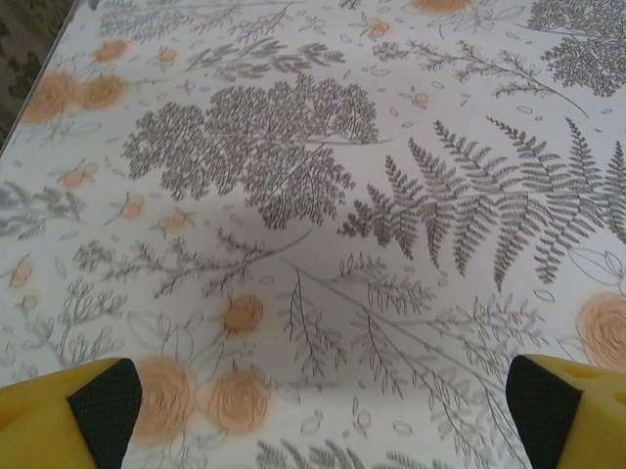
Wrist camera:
* **depth to the spot at (173, 385):** 179 mm.
* **camera-to-spot at (380, 336) distance:** 178 mm.
* **the spot at (420, 154)–the spot at (217, 209) distance:** 118 mm.
* **camera range to the spot at (216, 372):** 179 mm.
* **the spot at (217, 209) z distance from camera:** 214 mm.
